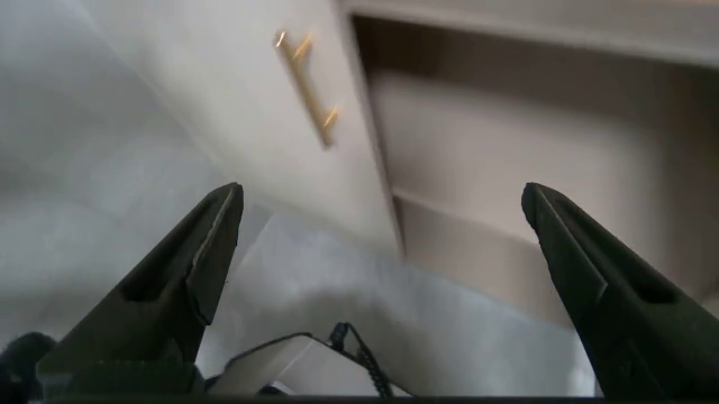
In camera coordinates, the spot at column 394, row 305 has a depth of 832 millimeters.
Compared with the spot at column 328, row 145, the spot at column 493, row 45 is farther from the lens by 130 millimeters.
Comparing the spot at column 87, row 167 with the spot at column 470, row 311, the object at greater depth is the spot at column 470, row 311.
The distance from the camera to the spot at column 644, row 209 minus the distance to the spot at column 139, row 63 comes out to -78 millimeters.
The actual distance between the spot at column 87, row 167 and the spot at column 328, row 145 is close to 424 millimeters.
